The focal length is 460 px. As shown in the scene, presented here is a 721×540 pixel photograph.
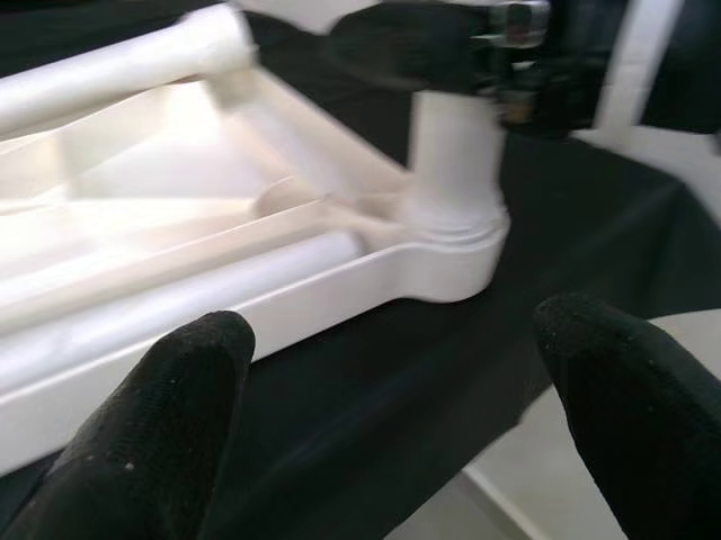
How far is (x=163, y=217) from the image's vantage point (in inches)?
10.50

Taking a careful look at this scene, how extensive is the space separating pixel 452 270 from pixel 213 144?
0.236 metres

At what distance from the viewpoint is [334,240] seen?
0.238m

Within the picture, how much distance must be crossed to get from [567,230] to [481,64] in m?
0.173

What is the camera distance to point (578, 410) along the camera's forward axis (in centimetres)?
8.5

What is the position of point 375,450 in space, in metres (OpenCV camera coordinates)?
(0.005, 0.079, 0.206)

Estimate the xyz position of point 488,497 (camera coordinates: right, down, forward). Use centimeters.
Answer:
(22.3, 40.3, 82.9)

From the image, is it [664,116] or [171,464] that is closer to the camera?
[171,464]

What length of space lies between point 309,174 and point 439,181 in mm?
120

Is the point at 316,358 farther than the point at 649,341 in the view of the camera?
Yes

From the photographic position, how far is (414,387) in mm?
214

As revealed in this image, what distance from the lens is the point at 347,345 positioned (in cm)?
22.8

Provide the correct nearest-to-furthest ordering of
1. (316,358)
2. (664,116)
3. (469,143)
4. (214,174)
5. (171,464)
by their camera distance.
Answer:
1. (171,464)
2. (664,116)
3. (469,143)
4. (316,358)
5. (214,174)

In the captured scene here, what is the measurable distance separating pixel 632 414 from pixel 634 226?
28.3 centimetres

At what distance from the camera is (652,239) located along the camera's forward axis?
33.8cm

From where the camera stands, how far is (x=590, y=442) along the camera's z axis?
0.082 meters

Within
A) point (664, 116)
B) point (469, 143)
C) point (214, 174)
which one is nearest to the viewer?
point (664, 116)

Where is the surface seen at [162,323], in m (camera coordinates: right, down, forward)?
(-0.087, 0.022, 0.200)

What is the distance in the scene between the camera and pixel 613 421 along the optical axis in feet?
0.249

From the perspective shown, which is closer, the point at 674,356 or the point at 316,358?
the point at 674,356

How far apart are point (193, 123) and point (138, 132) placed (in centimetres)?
4.3

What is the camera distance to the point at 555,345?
3.56 inches

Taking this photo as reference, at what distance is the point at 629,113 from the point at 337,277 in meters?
0.134
